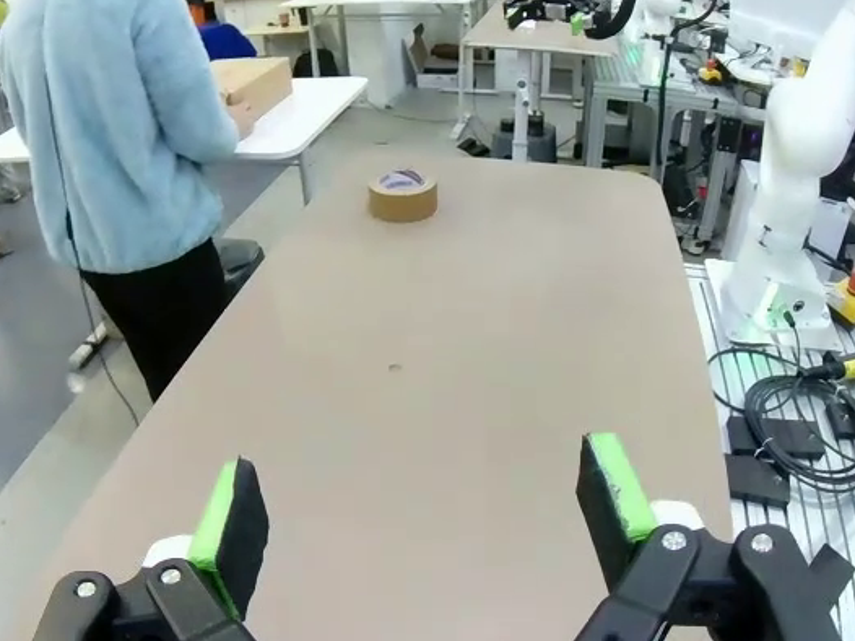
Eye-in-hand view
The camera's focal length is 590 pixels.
grip width for the tape roll ... 10.8 centimeters
the tape roll vs the box at (x=256, y=80) farther ... the box
